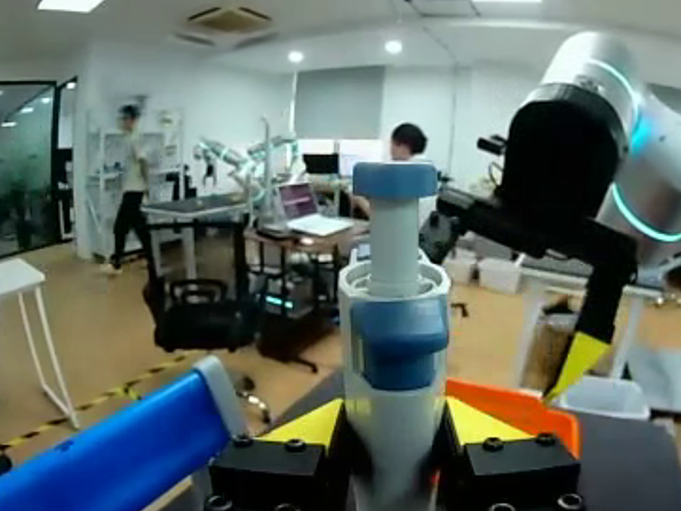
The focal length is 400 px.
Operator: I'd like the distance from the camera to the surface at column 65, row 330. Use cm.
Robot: About 242.8 centimeters.
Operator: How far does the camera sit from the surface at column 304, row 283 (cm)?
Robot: About 288.2 centimeters.
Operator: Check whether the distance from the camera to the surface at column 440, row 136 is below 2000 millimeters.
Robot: No.
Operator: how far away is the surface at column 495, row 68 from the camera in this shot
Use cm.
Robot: About 457.8 centimeters.
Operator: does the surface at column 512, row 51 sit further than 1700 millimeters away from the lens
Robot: Yes.
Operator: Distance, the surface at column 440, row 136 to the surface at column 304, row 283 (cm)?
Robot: About 340.5 centimeters.
